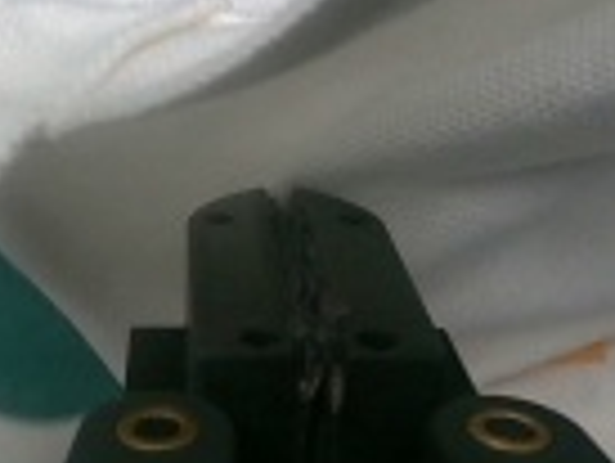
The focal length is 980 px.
Figure out whether pixel column 262, row 420 or pixel column 320, row 146 is nearer the camera. Answer in a sentence.
Answer:
Between pixel column 320, row 146 and pixel column 262, row 420, the one that comes first in depth is pixel column 262, row 420.
Estimate how far from the lens pixel column 576, row 119 is. (Unit: cm) Answer in a sentence.
Answer:
Measured from the camera, pixel column 576, row 119 is 11.0 cm away.
Which one is less deep in the scene, pixel column 132, row 397 or pixel column 217, row 177? Answer in a sentence.
Answer:
Between pixel column 217, row 177 and pixel column 132, row 397, the nearer to the camera turns out to be pixel column 132, row 397.
How much distance separates the camera from pixel column 392, row 379, in cm? Answer in a sentence.
Answer:
The z-distance from the camera to pixel column 392, row 379 is 7.9 cm.
